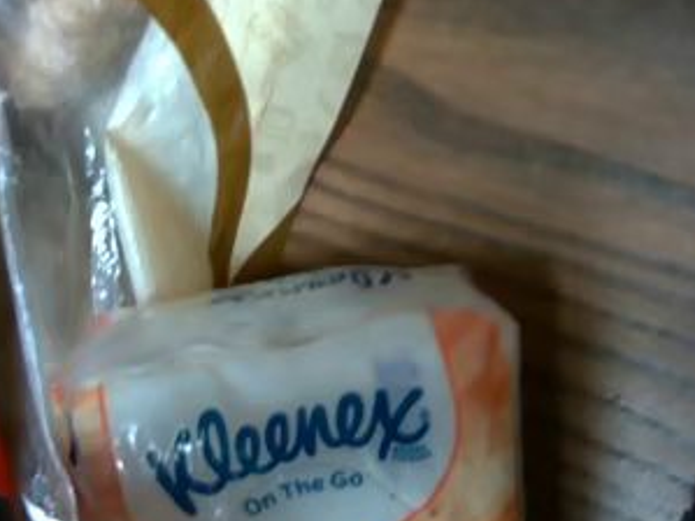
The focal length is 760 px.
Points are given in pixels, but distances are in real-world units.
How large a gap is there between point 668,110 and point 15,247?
0.09 meters

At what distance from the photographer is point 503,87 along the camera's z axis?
9.5 centimetres

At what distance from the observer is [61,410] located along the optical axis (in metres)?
0.08

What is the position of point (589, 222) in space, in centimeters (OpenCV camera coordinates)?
(3.0, -0.5, 9.4)

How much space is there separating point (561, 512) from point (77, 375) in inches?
2.69

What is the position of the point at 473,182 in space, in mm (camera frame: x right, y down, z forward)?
(17, -10, 101)

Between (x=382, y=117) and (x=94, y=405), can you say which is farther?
(x=382, y=117)

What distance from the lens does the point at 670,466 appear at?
0.315ft

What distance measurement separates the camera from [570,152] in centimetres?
9.3

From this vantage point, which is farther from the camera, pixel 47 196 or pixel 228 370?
pixel 47 196

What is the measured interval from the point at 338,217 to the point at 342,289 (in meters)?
0.03

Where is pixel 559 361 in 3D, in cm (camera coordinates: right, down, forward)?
(2.8, 1.4, 10.1)

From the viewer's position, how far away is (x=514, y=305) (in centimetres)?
10.2

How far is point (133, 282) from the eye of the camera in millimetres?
106

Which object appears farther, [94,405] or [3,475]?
[3,475]

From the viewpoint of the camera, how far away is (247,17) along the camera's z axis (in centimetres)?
9.2

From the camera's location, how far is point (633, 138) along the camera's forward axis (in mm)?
88

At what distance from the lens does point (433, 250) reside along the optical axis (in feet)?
0.35

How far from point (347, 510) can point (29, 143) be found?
63mm

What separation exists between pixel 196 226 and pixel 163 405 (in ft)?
0.12
